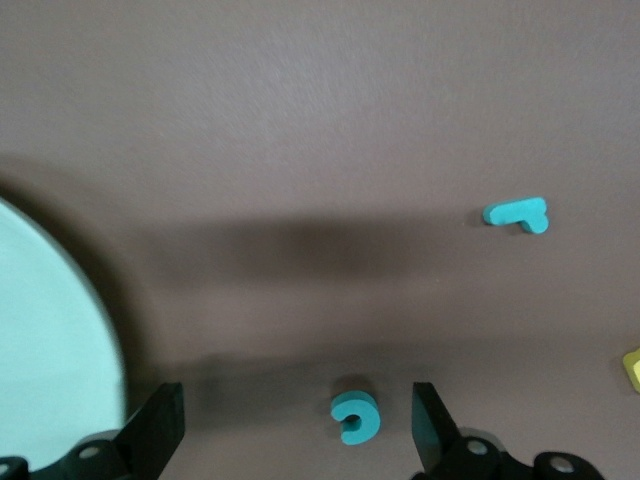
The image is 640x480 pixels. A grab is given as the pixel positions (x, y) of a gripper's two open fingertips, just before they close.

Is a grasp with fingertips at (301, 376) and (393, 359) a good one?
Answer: No

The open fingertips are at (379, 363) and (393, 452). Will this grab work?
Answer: No

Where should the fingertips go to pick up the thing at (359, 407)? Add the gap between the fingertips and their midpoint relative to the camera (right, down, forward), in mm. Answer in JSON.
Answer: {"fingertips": [[310, 422], [400, 405]], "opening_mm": 45, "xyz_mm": [16, 84, 190]}

